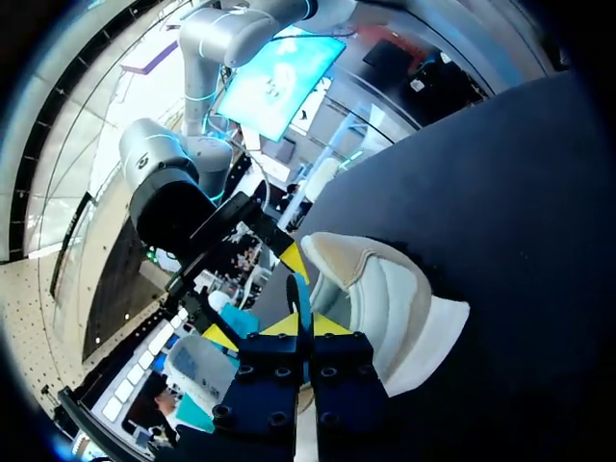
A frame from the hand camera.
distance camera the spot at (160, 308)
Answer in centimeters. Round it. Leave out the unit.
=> 535
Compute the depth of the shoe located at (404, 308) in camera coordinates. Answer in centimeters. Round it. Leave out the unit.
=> 10
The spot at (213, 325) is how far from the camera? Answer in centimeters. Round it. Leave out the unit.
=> 16
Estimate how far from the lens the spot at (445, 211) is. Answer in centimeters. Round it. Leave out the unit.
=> 18
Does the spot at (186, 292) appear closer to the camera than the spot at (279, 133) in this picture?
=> Yep
